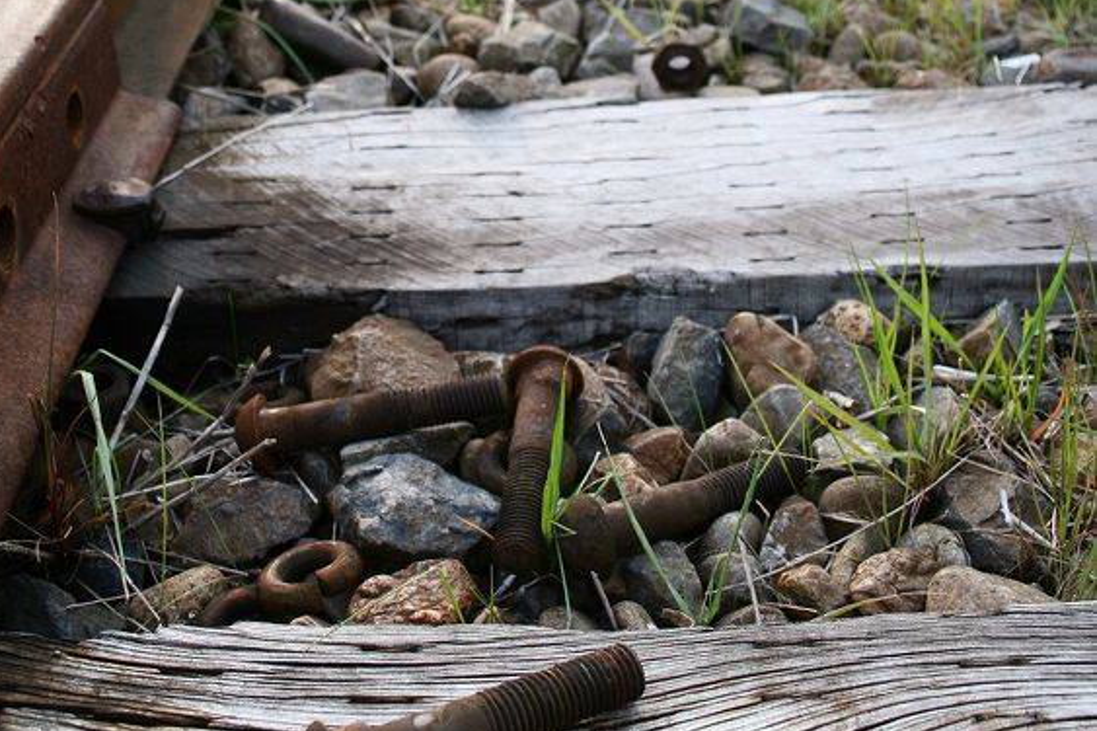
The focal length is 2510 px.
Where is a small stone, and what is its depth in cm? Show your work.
Position in the image: (412, 509)
Endpoints: (328, 500), (497, 519)
Size in pixels = √((497 - 328)² + (519 - 500)²) = 170 px
True size ≈ 7.4 cm
Distance from the camera = focal length × true size / size in pixels = 2510 × 7.4 / 170 = 109.3 cm
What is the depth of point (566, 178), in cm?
135.1
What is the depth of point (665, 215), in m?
1.30
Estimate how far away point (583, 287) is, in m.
1.23
